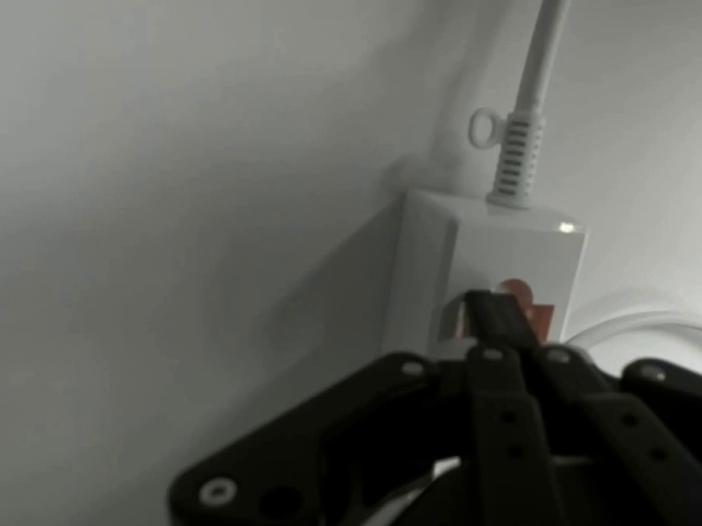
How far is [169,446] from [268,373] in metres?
0.043

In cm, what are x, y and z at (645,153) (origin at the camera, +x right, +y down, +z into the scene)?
(11.5, -4.3, 22.0)

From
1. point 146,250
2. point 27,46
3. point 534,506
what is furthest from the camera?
point 146,250

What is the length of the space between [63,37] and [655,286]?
23.4 cm

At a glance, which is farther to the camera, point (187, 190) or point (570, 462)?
point (187, 190)

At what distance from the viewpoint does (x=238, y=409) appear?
211 mm

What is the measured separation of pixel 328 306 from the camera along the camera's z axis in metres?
0.207

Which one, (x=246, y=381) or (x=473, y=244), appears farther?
(x=246, y=381)

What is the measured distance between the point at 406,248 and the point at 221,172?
0.065 metres

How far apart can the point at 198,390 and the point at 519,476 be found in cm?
14.7

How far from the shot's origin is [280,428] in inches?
3.96

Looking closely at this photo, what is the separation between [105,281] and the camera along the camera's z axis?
18.6 cm

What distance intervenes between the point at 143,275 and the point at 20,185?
0.042 meters

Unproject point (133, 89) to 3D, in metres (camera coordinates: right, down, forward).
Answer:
(-0.062, -0.050, 0.172)

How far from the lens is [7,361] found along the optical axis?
0.187 meters

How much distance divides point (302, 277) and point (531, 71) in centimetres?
10.0

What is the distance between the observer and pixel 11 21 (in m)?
0.161

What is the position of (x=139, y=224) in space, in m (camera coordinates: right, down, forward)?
(-0.065, -0.012, 0.184)

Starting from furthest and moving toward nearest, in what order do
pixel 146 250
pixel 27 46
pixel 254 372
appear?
pixel 254 372 → pixel 146 250 → pixel 27 46

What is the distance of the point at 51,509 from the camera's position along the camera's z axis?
8.09 inches

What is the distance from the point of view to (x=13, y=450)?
19.6 centimetres

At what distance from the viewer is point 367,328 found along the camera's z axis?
0.213m

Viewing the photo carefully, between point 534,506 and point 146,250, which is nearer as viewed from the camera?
point 534,506
